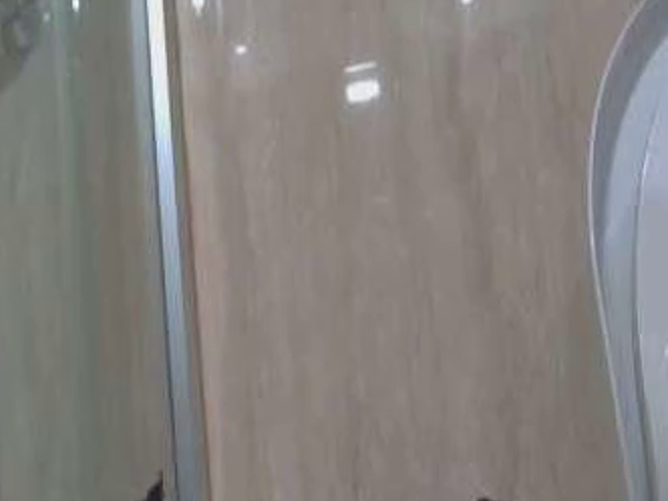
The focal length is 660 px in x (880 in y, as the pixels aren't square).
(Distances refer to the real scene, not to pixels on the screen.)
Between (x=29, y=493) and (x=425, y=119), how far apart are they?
583 millimetres

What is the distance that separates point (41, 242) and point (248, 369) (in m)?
0.341

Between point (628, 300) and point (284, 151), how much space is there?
50.1 cm

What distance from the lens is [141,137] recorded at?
2.696 ft

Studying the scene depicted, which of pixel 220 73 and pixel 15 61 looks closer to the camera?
pixel 15 61

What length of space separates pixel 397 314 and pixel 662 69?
36.8 cm

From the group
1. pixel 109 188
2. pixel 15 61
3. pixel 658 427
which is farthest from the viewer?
pixel 109 188

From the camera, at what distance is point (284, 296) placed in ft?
2.737

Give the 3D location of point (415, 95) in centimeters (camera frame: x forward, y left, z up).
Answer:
(86.4, -10.2, 15.0)

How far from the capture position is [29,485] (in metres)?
0.461

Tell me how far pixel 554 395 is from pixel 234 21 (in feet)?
1.818

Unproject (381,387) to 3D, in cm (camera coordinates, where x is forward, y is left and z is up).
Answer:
(80.3, -5.5, -12.6)

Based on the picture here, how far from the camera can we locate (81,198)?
0.613 meters

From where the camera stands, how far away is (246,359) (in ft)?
2.698

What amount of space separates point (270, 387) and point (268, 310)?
0.074 meters

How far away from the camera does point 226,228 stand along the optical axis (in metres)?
0.857

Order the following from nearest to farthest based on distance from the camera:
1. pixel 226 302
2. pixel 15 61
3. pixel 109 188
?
pixel 15 61 < pixel 109 188 < pixel 226 302

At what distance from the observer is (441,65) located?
0.866 metres

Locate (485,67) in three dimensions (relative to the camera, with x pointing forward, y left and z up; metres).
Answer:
(0.859, -0.190, 0.174)

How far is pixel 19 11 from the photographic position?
0.543 meters

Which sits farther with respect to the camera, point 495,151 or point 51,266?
point 495,151

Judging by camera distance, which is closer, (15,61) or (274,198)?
(15,61)

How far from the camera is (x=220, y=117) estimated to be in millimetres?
886
